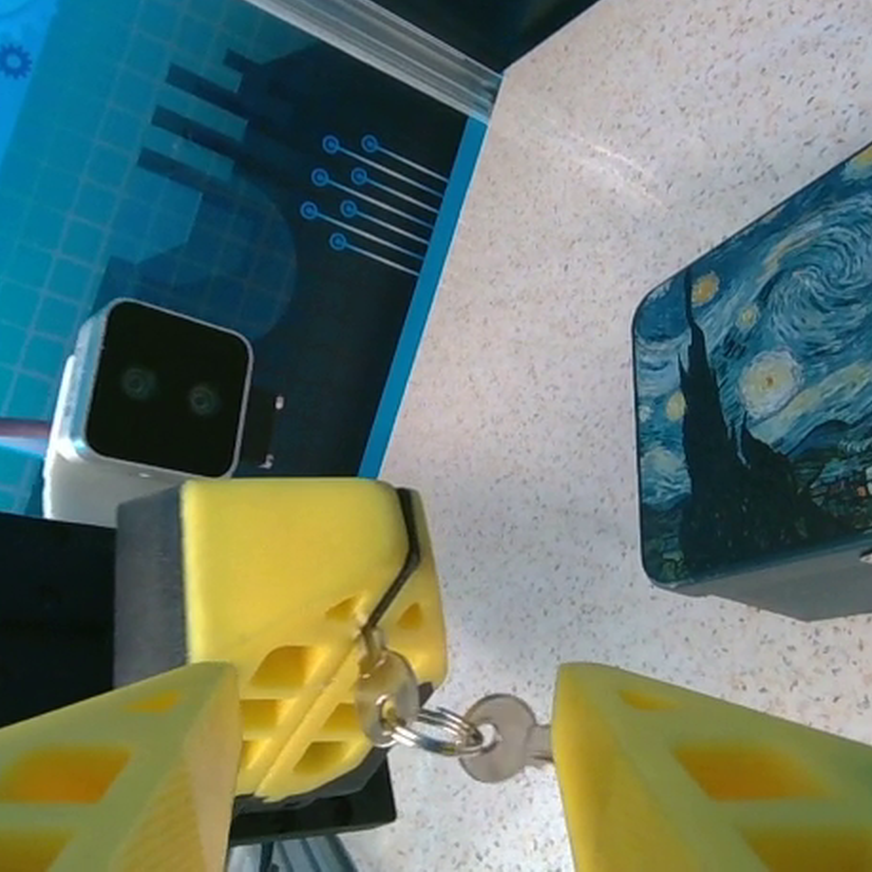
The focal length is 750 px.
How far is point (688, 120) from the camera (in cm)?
45.0
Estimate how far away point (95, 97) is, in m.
0.684
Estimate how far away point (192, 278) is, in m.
0.725
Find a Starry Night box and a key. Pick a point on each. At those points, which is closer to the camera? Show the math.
Starry Night box: at (814, 358), depth ≈ 23.2 cm
Key: at (519, 747), depth ≈ 11.2 cm
Compare the depths: 11.2 < 23.2
Closer: key
